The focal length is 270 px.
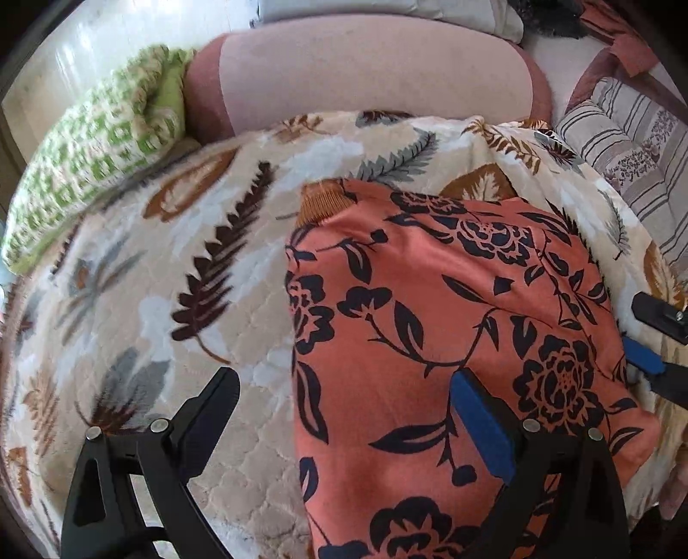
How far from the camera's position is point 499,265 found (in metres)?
0.16

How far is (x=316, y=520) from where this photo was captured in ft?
0.28

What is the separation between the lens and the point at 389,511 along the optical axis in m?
0.08

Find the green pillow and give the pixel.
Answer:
(94, 145)

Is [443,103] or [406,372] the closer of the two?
[406,372]

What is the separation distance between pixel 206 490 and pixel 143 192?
1.295 ft

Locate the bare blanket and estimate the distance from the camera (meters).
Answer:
[241, 430], 0.147 meters

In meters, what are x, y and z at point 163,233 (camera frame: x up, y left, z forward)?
(0.071, 0.206, 0.247)

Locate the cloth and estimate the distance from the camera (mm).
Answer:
(430, 326), 123 mm

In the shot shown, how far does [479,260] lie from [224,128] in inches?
18.14

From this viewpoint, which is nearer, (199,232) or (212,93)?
(199,232)

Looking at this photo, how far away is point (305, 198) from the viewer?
17.8 cm

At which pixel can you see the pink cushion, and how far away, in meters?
[366,72], 0.328 meters

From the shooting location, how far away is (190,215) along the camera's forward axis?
0.844 feet

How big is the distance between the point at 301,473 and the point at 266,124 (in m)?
0.48

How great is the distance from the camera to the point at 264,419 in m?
0.15

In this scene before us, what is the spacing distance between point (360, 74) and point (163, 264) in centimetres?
41.7

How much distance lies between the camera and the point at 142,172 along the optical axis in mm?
297

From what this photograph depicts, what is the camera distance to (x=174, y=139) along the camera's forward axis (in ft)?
0.97

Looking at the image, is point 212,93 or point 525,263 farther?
point 212,93

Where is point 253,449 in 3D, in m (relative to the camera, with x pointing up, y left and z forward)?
(-0.098, 0.057, 0.141)
